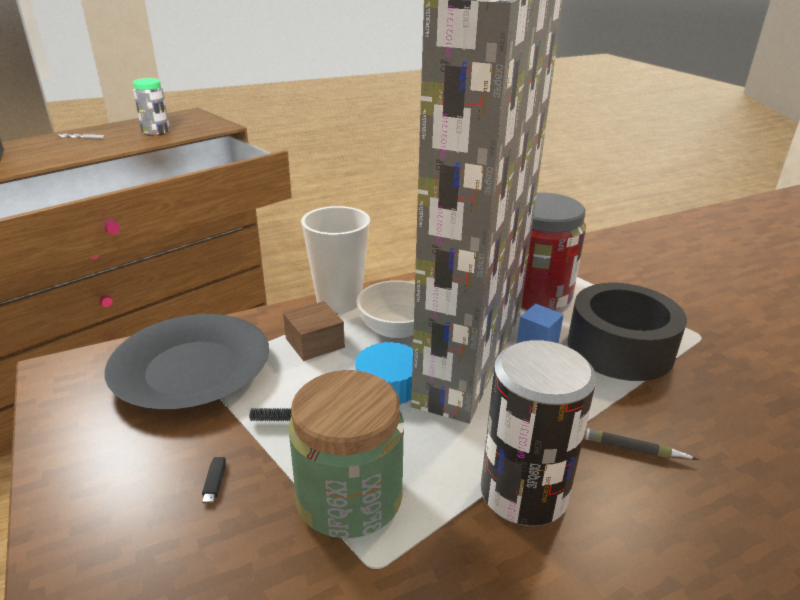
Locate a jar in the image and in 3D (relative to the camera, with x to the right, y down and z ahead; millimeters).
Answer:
(347, 453), at (-33, 97, 391)

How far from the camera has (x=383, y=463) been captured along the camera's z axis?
405 millimetres

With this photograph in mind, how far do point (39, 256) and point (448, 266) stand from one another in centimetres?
98.3

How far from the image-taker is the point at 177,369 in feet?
1.93

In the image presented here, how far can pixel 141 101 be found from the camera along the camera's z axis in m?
1.44

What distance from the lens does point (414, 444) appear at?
20.26 inches

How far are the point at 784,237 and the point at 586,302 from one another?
1.464 feet

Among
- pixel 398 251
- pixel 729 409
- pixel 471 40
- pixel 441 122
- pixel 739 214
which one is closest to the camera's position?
pixel 471 40

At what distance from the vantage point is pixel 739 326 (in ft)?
2.22

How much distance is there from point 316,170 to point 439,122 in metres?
2.83

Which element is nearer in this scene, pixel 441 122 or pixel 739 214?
pixel 441 122

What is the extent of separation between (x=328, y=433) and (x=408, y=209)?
94.61 inches

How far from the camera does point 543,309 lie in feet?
2.04

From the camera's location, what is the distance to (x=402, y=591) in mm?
403

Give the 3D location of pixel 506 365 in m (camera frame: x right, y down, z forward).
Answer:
(0.070, 0.043, 0.408)

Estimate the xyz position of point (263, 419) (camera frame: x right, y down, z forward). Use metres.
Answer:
(-0.116, 0.101, 0.526)

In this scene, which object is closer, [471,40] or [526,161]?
[471,40]

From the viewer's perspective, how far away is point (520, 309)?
0.68m
